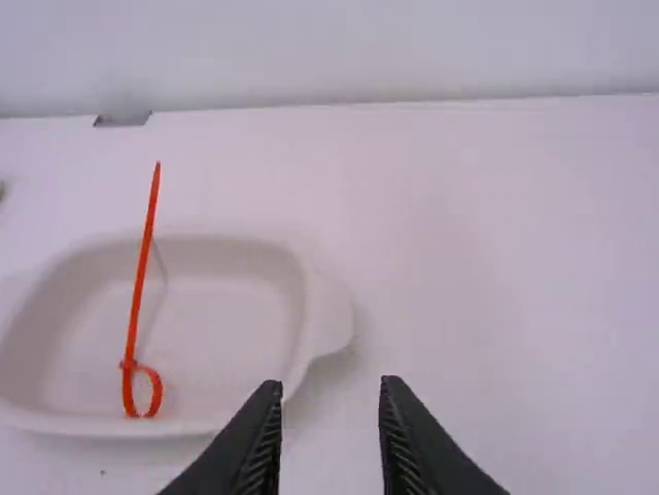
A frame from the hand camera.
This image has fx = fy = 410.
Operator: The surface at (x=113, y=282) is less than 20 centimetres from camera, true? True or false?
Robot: False.
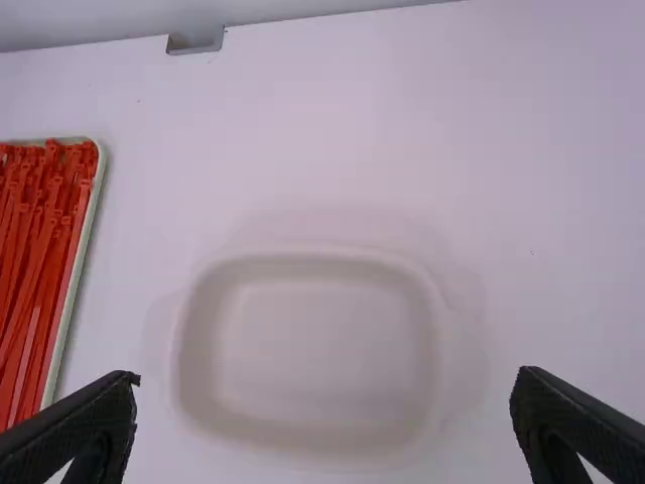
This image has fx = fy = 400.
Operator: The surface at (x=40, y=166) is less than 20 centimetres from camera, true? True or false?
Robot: False.
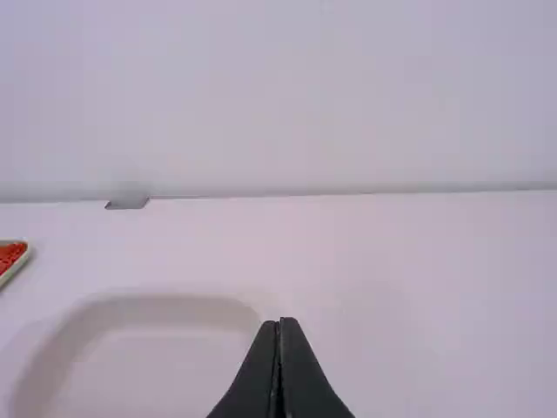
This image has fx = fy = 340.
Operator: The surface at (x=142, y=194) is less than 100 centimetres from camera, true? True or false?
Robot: True.
